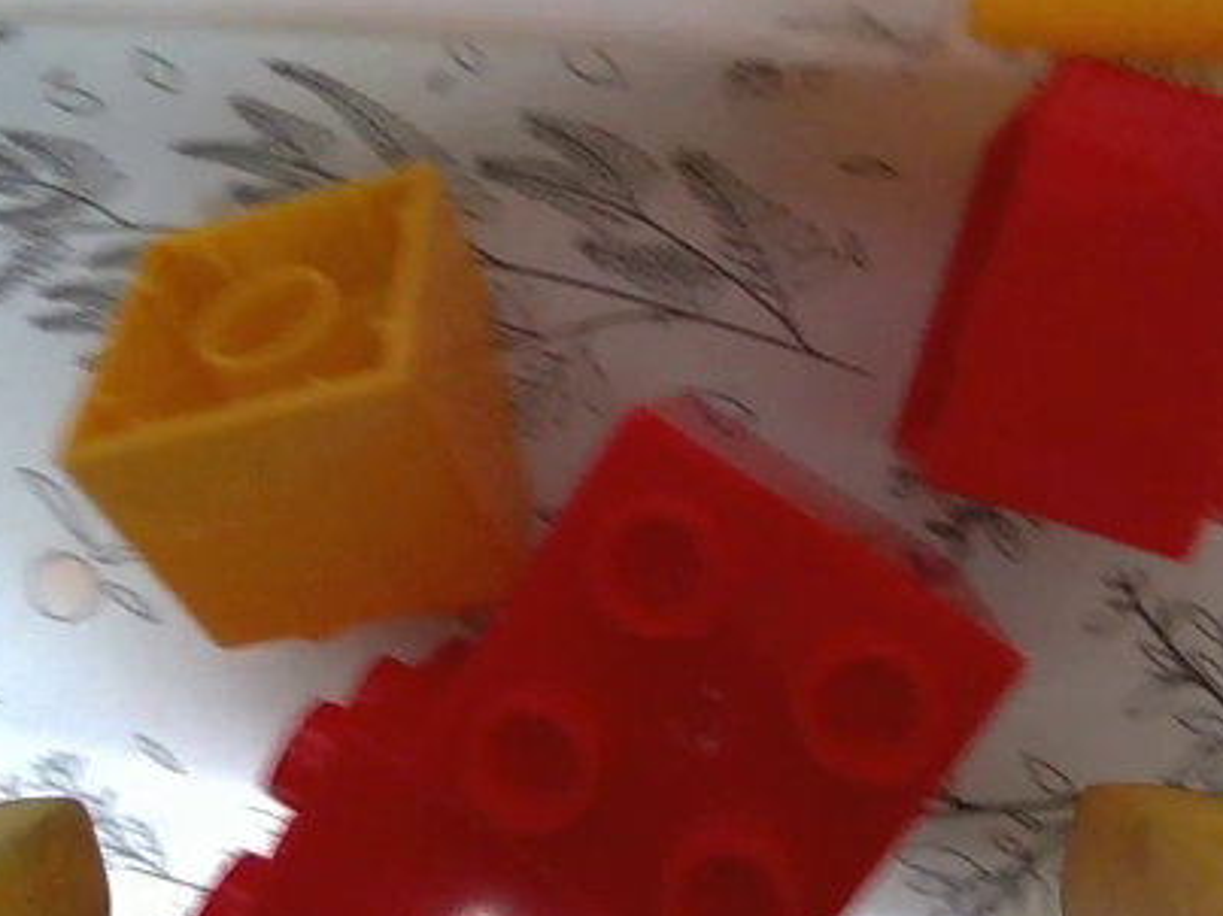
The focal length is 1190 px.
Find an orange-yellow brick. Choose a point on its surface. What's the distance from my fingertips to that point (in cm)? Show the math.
Where the fingertips would meet: at (585, 847), depth ≈ 9.3 cm
Orange-yellow brick: at (295, 426), depth ≈ 9.5 cm
Ahead = object depth − fingertip depth = 9.5 − 9.3 = 0.2 cm
Right of the fingertips ≈ -2.3 cm
Down from the fingertips ≈ -3.3 cm
Straight-line distance = √(ahead² + right² + down²) = √(0.2² + (-2.3)² + (-3.3)²) = 4.0 cm
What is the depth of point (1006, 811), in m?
0.114
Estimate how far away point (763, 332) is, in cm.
11.7
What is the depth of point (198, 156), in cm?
12.8
